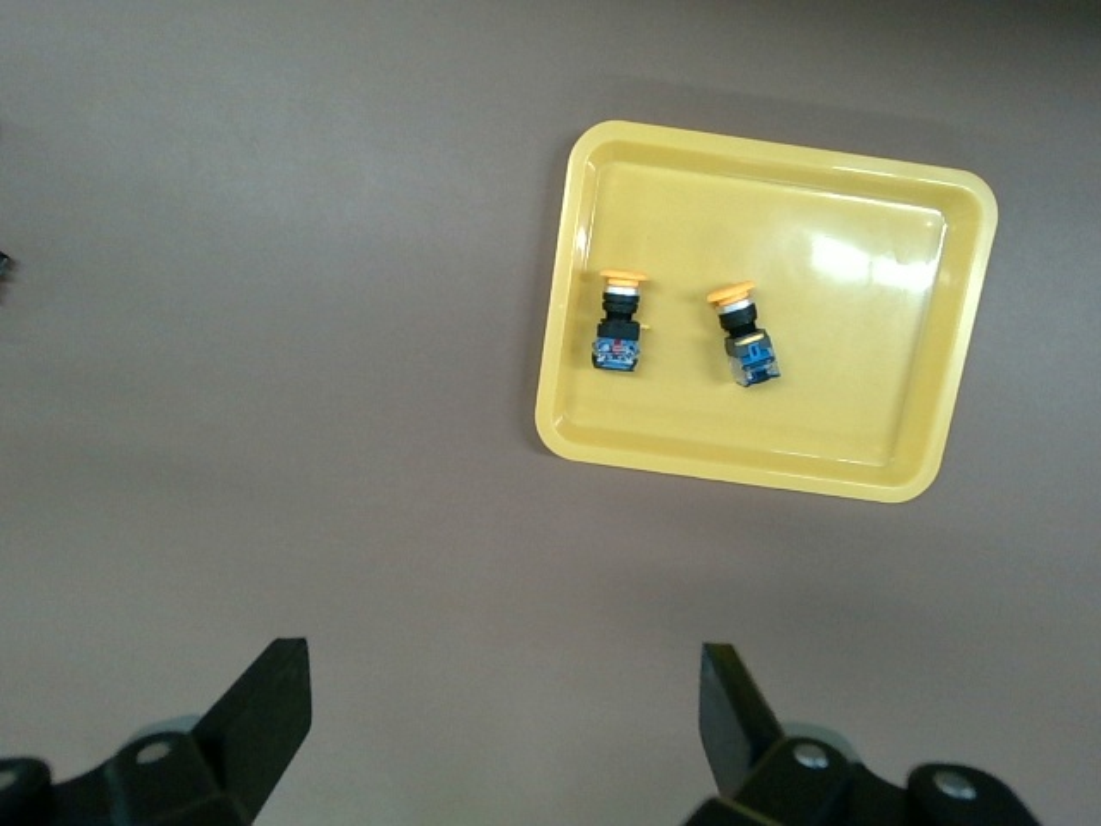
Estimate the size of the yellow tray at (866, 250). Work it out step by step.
True span ≈ 33.1 cm
Edges: (553, 284), (967, 343)
Span in pixels = sqrt((967 - 553)^2 + (343 - 284)^2) = 418 px
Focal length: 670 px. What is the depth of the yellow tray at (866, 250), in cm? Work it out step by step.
Distance = focal length * true span / span in pixels = 670 * 33.1 / 418 = 53.1 cm
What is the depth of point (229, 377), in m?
0.561
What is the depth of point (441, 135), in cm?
52.7
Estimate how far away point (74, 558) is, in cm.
58.9
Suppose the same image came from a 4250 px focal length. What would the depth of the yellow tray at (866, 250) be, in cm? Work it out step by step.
Distance = focal length * true span / span in pixels = 4250 * 33.1 / 418 = 336.5 cm
